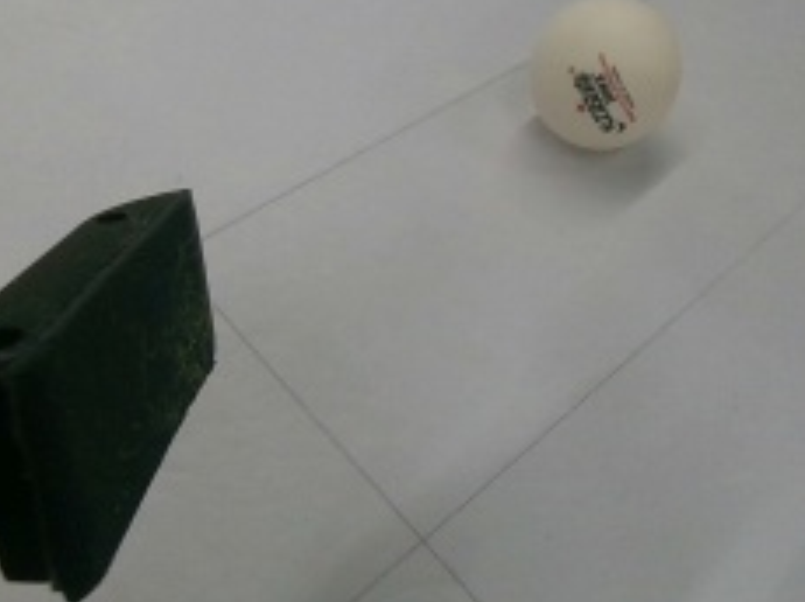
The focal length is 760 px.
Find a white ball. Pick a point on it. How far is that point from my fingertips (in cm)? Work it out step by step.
Where the fingertips would meet: pixel (505, 264), depth: about 10.8 cm
White ball: pixel (603, 64), depth: about 18.4 cm
Ahead = object depth - fingertip depth = 18.4 - 10.8 = 7.6 cm
Right of the fingertips: about 2.7 cm
Down from the fingertips: about -5.2 cm
Distance = sqrt(ahead^2 + right^2 + down^2) = sqrt(7.6^2 + 2.7^2 + (-5.2)^2) = 9.6 cm
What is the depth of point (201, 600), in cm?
13.2
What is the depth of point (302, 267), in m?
0.181
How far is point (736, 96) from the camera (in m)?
0.235
